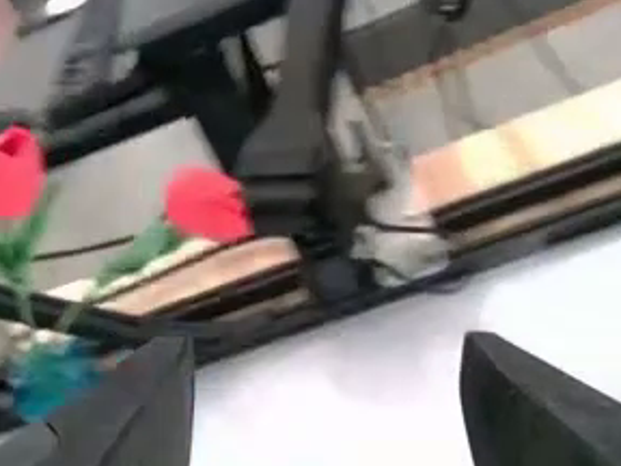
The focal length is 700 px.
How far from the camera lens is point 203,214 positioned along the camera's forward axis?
1.100ft

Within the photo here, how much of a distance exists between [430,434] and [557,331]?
119mm

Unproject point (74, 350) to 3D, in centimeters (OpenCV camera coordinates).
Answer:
(-19.4, 9.6, 55.5)

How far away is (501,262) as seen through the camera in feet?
1.858

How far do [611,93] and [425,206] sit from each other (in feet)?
0.699

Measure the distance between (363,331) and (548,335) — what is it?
5.56 inches

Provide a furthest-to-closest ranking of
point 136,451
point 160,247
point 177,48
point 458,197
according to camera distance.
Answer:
point 177,48 → point 458,197 → point 160,247 → point 136,451

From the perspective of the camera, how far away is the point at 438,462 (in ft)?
1.511

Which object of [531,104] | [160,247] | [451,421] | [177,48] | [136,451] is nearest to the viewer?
[136,451]

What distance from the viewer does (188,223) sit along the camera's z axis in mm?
339

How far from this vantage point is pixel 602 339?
48.8 cm

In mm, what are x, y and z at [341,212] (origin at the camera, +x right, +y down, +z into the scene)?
(21, -14, 499)

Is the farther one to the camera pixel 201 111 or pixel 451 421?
pixel 201 111

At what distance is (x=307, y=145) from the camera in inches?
18.64

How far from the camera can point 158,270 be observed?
686 millimetres

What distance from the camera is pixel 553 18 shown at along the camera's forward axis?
2424mm

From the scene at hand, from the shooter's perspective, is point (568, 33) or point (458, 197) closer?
point (458, 197)

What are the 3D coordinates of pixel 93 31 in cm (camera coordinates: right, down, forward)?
(-32.4, -30.1, 101.9)

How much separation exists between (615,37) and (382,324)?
200.8 cm

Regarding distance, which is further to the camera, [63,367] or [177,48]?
[177,48]

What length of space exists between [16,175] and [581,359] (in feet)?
1.246

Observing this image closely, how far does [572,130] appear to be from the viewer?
0.656 meters

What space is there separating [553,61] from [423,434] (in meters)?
2.017
